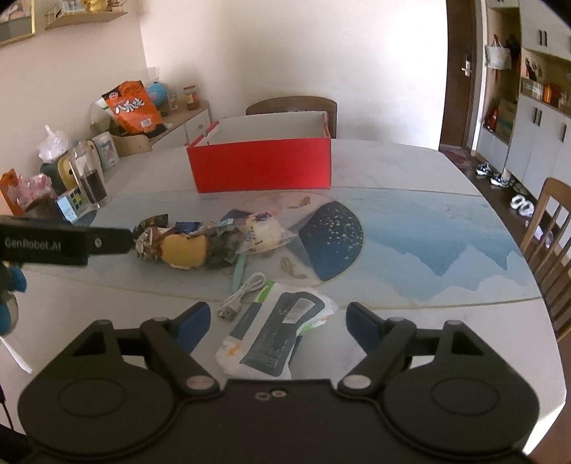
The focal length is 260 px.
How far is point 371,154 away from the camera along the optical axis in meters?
0.635

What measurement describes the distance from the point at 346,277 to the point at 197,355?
210mm

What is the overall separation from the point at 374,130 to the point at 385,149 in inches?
29.05

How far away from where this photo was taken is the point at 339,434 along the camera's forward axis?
0.134 ft

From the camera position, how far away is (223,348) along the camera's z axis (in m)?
0.256

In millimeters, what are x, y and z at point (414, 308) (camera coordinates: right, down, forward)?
(166, 79, 290)

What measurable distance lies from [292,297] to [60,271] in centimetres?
47.2

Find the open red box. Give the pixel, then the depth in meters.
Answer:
(260, 167), 0.495 meters

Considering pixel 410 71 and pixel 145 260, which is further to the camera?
pixel 410 71

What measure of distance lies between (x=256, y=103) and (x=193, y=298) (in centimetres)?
112.0

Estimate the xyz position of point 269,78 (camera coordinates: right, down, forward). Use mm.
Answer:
(-48, -851, 1172)

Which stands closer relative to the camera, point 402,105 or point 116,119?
point 116,119

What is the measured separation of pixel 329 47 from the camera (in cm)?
101.5

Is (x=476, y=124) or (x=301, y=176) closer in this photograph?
(x=301, y=176)

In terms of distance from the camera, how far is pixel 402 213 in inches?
17.17

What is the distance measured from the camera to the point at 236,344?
25.7 cm

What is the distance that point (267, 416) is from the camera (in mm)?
47

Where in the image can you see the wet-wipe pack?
[276, 332]

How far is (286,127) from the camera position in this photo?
632 millimetres
